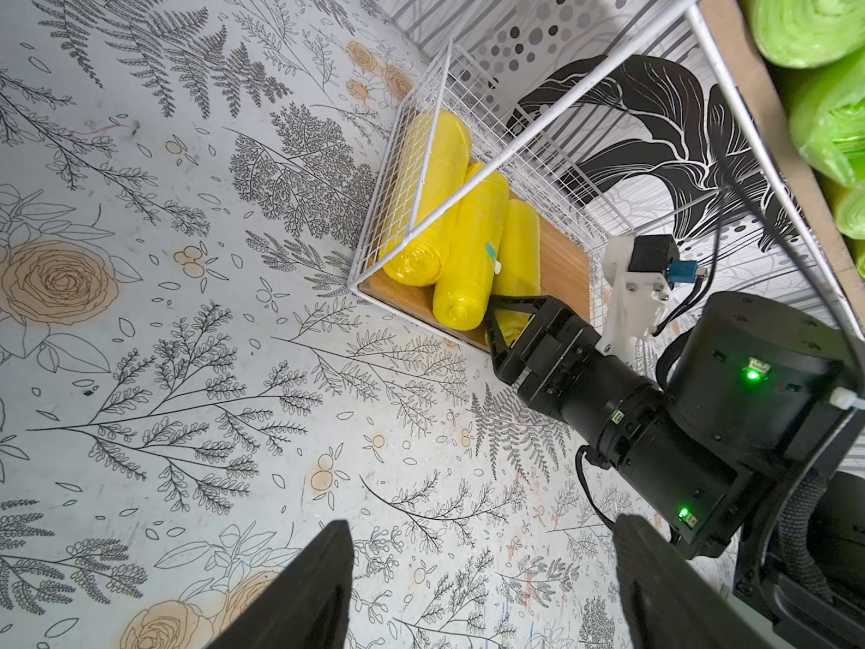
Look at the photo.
### Should you shift left or right to be lined up with the green floor roll located at [806, 29]?
right

### How far above or below the gripper's pointing line is the green floor roll located at [806, 29] in the wrist camera image? Use centimetres. Use signs: + is down.
-11.1

### How far is the yellow roll located at [414, 268] in front of your fingers, counting only the direction they point? Use centimetres.
20.0

### From the jaws, how far left or right is the yellow roll located at [414, 268]? Use centimetres. Count left as positive.
4.9

### would 14 cm of forward travel leave the gripper short of the green floor roll located at [806, 29]
Nope.

